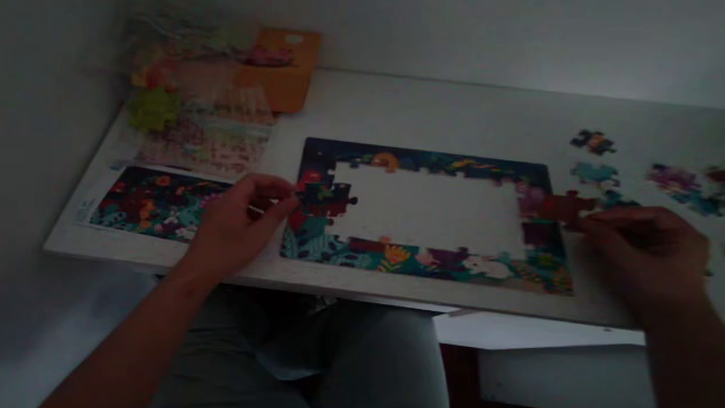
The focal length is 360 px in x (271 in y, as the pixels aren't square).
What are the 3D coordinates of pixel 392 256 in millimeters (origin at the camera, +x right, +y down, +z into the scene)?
(32, 75, 409)

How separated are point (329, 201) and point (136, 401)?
0.30 m

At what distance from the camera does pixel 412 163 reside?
0.51 m

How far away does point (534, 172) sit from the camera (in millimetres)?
546

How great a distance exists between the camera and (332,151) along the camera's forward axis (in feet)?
1.60

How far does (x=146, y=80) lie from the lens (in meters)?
0.43

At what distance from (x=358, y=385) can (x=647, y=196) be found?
1.544 feet

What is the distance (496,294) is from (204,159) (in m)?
0.39

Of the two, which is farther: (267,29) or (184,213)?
(267,29)

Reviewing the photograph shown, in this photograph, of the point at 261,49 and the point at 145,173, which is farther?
the point at 261,49

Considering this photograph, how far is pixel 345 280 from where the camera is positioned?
1.236 feet

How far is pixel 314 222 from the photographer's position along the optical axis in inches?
16.08

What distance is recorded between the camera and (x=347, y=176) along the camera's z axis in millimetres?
467

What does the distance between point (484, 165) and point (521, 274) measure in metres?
0.19

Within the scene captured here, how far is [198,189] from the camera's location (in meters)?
0.40

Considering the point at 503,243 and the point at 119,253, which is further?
the point at 503,243

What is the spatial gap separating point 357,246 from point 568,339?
0.92 metres

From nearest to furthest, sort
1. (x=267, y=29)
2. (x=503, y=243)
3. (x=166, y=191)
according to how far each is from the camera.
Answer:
1. (x=166, y=191)
2. (x=503, y=243)
3. (x=267, y=29)

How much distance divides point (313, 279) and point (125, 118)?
35.8 centimetres

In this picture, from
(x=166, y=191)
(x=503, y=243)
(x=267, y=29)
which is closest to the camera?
(x=166, y=191)

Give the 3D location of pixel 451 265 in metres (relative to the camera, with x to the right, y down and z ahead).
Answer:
(0.092, 0.089, 0.421)

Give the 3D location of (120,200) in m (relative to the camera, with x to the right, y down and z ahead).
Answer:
(-0.270, -0.012, 0.356)

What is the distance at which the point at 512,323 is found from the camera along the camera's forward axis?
3.461ft
